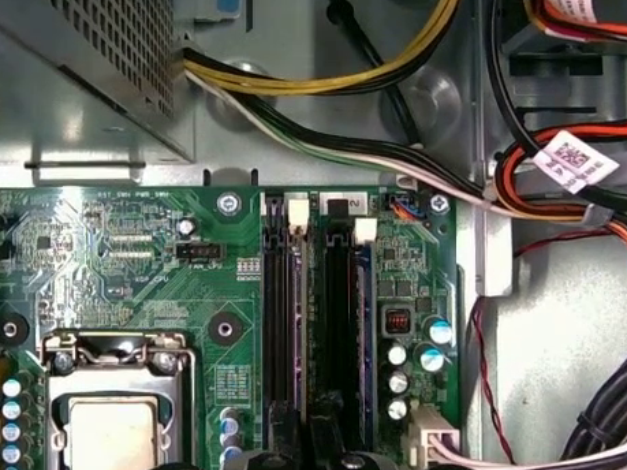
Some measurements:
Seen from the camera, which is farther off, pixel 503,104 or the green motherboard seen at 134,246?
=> The green motherboard seen at 134,246.
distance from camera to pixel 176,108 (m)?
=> About 0.158 m.
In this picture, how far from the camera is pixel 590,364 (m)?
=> About 0.213 m.
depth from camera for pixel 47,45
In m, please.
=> About 0.066 m.
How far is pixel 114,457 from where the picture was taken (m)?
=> About 0.180 m.
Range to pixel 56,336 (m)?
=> About 0.180 m.
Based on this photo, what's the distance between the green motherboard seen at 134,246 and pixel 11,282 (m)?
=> About 0.045 m.
